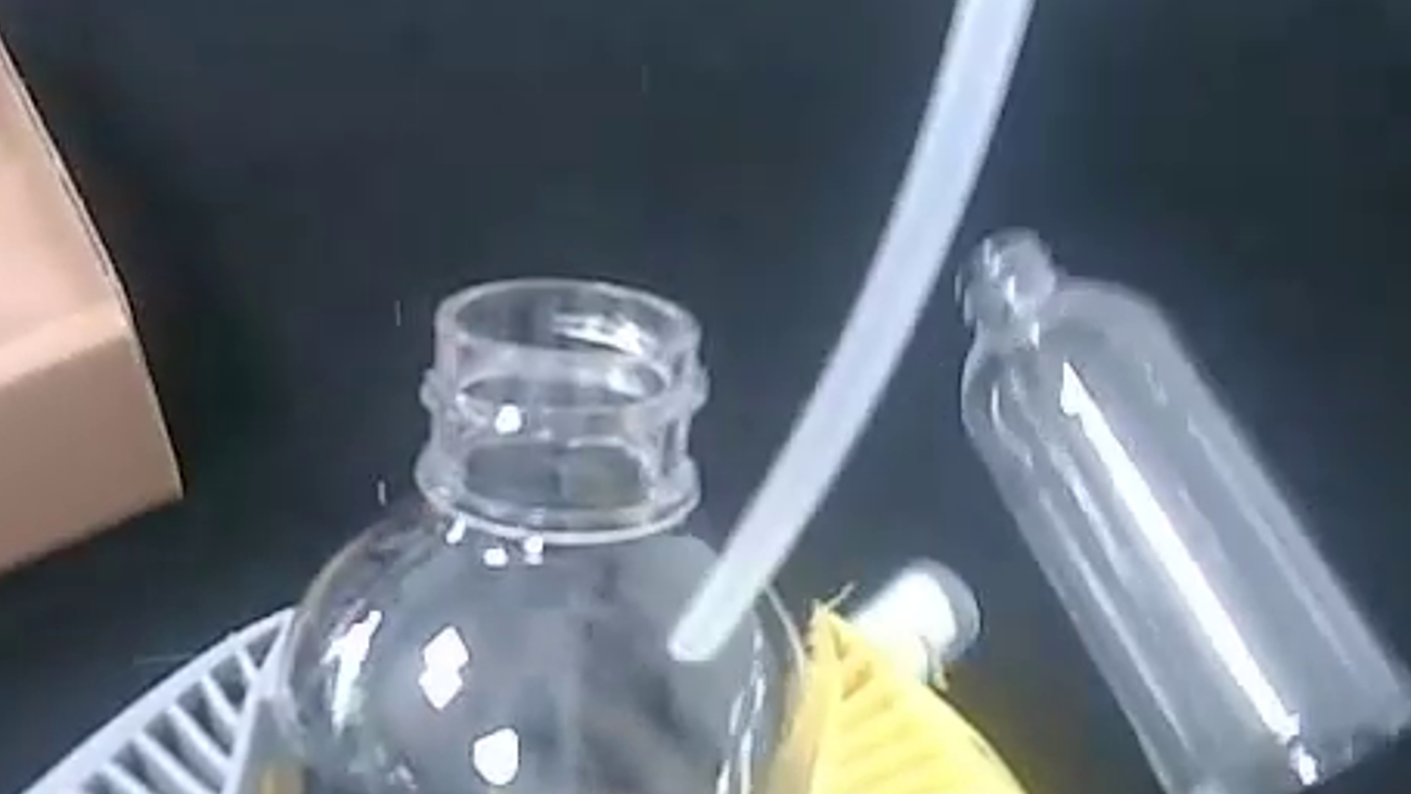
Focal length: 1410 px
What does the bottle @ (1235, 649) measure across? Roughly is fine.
42 mm
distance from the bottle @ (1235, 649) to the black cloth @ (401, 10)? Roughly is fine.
278 mm
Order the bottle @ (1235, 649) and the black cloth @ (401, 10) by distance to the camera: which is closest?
The bottle
